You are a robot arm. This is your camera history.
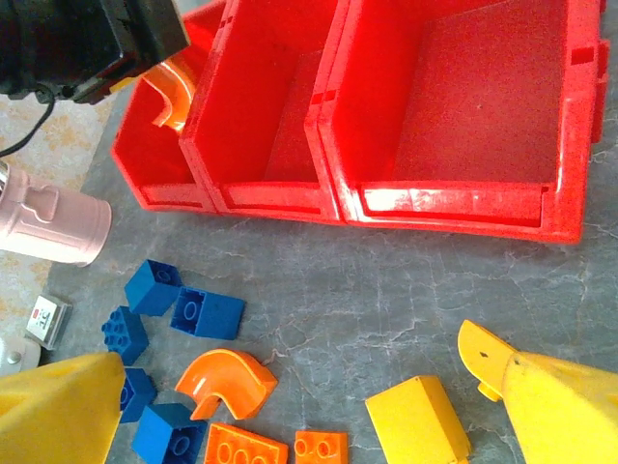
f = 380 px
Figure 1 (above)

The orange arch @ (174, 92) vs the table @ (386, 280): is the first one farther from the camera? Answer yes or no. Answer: Yes
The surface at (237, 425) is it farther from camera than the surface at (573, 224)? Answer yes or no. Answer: Yes
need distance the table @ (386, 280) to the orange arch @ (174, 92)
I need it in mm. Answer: About 224 mm
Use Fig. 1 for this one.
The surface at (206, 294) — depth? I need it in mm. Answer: About 268 mm
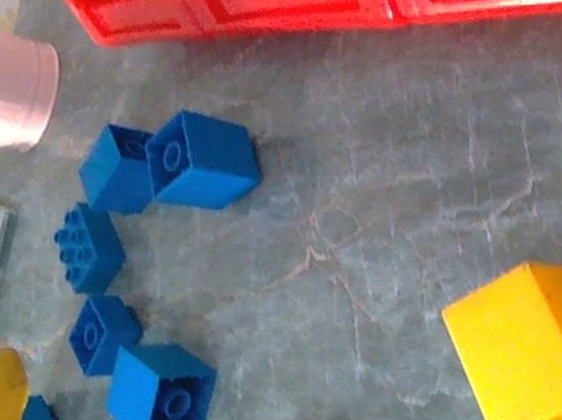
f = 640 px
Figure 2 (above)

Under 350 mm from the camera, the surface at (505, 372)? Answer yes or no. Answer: Yes
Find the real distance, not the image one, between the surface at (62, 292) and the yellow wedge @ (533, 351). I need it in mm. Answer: About 353 mm
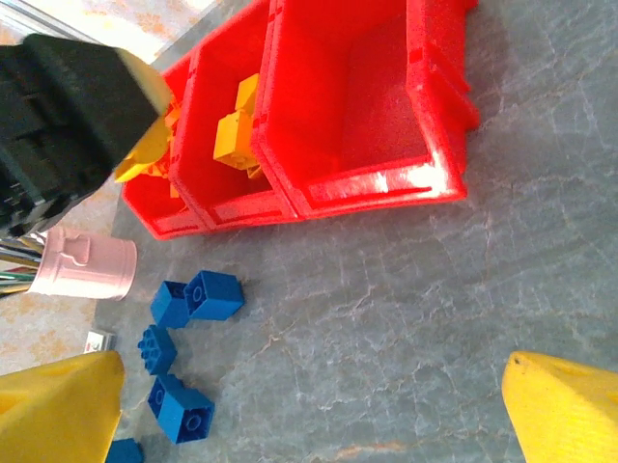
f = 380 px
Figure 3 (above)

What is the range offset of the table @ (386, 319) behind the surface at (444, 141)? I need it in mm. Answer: About 60 mm
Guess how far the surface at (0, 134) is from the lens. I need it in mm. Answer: About 127 mm
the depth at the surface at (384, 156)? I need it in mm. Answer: About 276 mm
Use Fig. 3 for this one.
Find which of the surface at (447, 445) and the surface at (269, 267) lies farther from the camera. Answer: The surface at (269, 267)
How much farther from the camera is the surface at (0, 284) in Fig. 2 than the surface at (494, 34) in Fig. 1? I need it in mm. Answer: 286 mm
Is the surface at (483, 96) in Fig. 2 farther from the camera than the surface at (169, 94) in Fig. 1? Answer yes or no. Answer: No
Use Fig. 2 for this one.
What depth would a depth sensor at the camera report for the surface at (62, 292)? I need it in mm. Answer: About 450 mm
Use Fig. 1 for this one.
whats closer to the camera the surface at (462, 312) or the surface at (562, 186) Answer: The surface at (562, 186)
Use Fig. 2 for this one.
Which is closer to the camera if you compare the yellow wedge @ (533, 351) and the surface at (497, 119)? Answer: The yellow wedge @ (533, 351)
